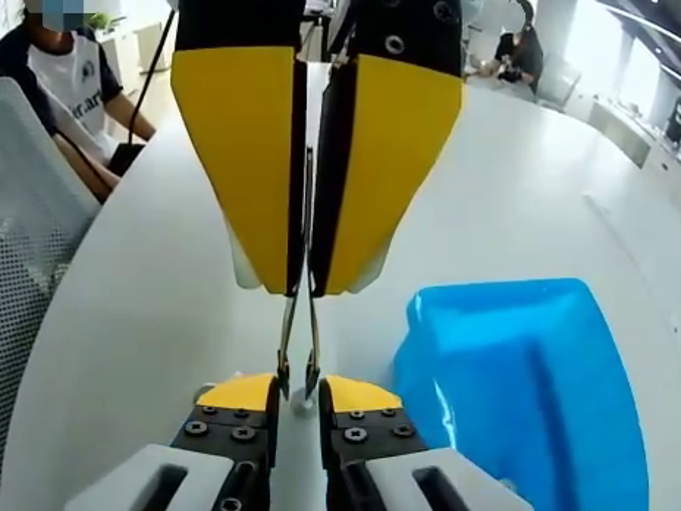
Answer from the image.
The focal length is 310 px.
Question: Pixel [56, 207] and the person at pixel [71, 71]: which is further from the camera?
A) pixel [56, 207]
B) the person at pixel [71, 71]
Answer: B

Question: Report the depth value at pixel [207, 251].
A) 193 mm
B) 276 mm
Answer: A

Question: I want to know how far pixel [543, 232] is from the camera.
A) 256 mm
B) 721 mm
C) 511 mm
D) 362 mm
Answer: A

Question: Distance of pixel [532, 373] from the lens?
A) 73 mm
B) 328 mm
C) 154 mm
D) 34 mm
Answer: C

